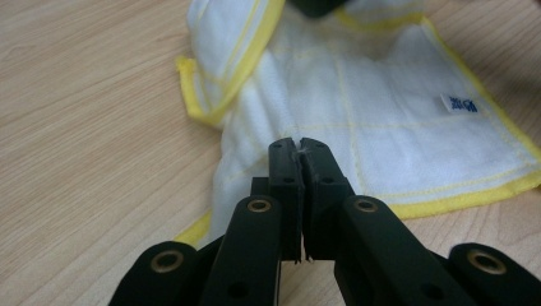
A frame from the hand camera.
Distance from point (489, 207) to point (486, 175)? [mm] Reply in plain English.

About 17 millimetres apart.

Please tell me the depth of point (384, 18) as seen from the camera. [mm] Reply in plain English.

Around 166 millimetres.

Work out how far point (42, 98) is from the camera's viewpoint. [mm] Reply in plain English.

Roughly 169 millimetres.

How far away does point (527, 226) sit from the point where this was shot? [mm] Reply in plain English.

Approximately 124 millimetres.

I want to know how far point (454, 63) is from the camera. [mm] Reply in plain English.

I'd estimate 177 millimetres.

Would you say point (488, 131) is behind point (489, 207), depth-wise, from the camera's view? Yes or no?

Yes

What's the camera depth reading for point (486, 175)? [mm] Reply in plain English.

Roughly 137 millimetres.

